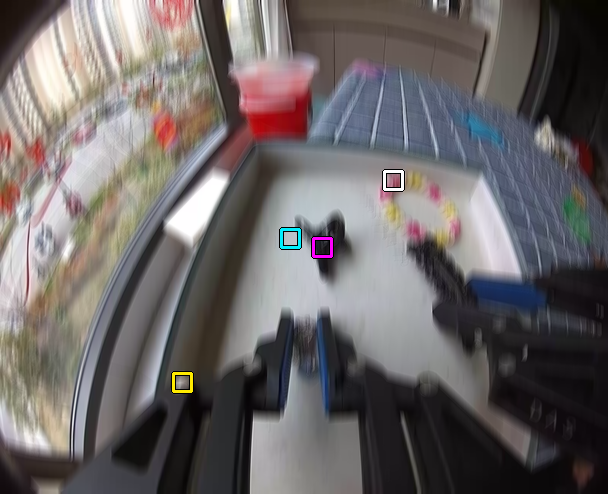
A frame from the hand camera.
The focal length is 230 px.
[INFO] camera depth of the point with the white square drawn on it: 18 centimetres
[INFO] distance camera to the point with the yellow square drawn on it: 6 centimetres
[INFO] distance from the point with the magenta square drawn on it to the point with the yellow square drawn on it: 10 centimetres
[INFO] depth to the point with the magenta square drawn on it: 14 centimetres
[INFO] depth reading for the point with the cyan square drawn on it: 16 centimetres
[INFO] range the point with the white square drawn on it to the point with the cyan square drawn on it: 10 centimetres
